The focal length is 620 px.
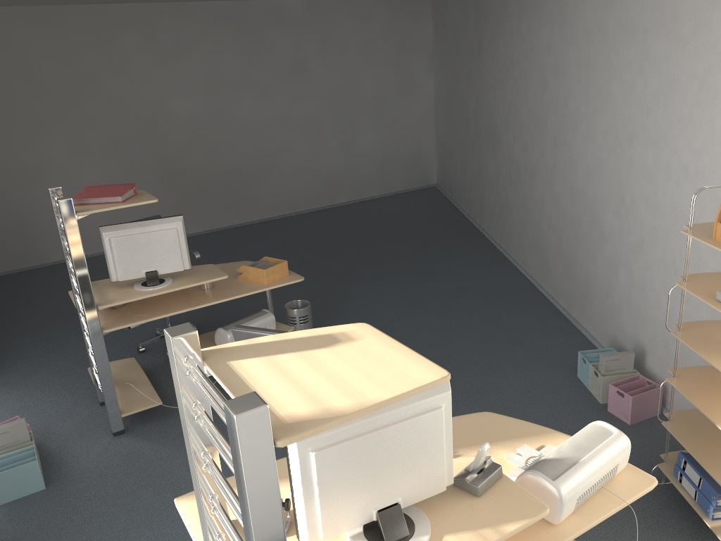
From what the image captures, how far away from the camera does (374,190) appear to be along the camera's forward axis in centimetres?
1009

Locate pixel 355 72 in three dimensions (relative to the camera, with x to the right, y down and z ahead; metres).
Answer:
(-0.08, -2.98, 9.37)

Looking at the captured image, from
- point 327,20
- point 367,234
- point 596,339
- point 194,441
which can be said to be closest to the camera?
point 194,441

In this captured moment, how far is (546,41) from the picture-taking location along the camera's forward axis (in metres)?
5.23

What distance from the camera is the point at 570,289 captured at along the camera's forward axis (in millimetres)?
5214

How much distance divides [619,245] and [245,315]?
328 cm

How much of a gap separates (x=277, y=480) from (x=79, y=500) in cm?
267

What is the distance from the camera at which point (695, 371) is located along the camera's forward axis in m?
3.08

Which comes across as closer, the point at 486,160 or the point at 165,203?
the point at 486,160

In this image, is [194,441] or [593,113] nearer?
[194,441]

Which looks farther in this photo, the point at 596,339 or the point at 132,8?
the point at 132,8

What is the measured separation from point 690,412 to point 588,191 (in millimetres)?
1994

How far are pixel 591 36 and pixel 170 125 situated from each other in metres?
5.59

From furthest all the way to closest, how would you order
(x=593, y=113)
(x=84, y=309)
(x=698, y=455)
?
(x=593, y=113) → (x=84, y=309) → (x=698, y=455)

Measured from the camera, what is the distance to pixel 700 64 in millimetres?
3209

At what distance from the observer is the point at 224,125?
336 inches

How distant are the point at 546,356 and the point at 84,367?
11.9 feet

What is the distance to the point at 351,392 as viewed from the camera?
4.84ft

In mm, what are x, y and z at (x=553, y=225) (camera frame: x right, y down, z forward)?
(1690, -397, 5461)

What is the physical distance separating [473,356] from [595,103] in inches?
79.9

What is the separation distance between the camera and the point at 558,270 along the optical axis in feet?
17.9

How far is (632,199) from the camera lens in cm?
404

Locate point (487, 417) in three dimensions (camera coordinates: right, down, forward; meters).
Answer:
(0.54, 0.62, 2.65)
